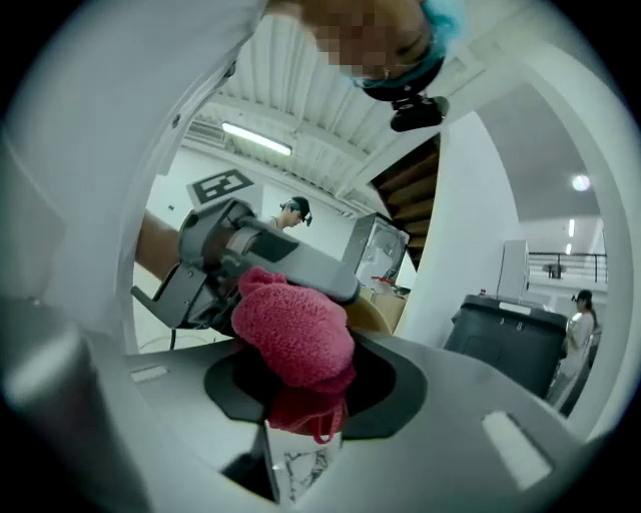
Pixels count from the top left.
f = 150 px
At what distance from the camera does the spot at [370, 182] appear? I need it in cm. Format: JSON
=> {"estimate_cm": 222}
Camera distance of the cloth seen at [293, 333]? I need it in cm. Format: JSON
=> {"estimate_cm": 7}
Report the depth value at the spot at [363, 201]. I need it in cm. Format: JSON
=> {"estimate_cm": 292}
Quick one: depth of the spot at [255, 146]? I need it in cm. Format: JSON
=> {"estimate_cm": 253}
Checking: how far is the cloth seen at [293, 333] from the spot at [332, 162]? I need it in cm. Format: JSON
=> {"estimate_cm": 280}
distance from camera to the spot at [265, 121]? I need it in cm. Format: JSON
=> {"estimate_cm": 184}
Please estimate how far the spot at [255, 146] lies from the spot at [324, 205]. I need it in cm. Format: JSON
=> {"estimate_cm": 195}
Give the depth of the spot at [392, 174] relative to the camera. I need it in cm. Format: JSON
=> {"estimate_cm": 190}
